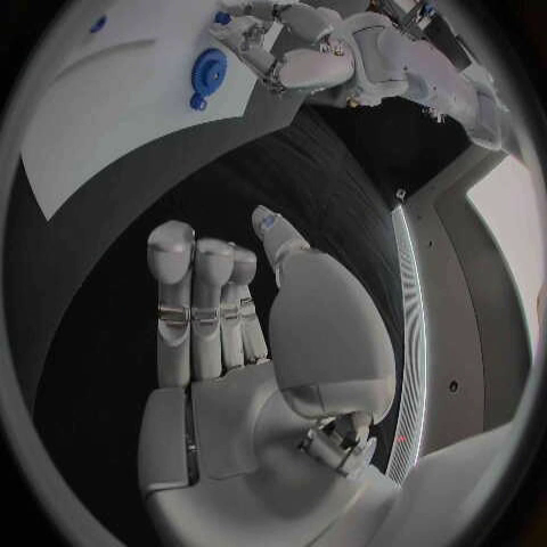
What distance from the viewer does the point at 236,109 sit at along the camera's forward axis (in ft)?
0.833

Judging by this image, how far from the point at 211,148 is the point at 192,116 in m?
0.134

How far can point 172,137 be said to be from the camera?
0.606 feet

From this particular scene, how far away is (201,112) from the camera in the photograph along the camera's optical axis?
184 millimetres

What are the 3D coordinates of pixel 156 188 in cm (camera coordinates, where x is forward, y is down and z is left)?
(22.1, -12.4, 20.7)

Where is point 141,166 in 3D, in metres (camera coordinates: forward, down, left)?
(0.163, -0.129, 0.194)

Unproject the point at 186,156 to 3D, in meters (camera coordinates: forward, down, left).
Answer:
(0.246, -0.186, 0.165)

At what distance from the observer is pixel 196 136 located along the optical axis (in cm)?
23.4

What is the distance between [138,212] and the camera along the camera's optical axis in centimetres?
20.7

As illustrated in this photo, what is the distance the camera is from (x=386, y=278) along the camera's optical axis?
4.432ft

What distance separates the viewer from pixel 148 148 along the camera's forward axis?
15.5cm

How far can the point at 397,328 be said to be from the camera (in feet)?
4.021

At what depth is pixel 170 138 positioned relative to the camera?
0.182 metres
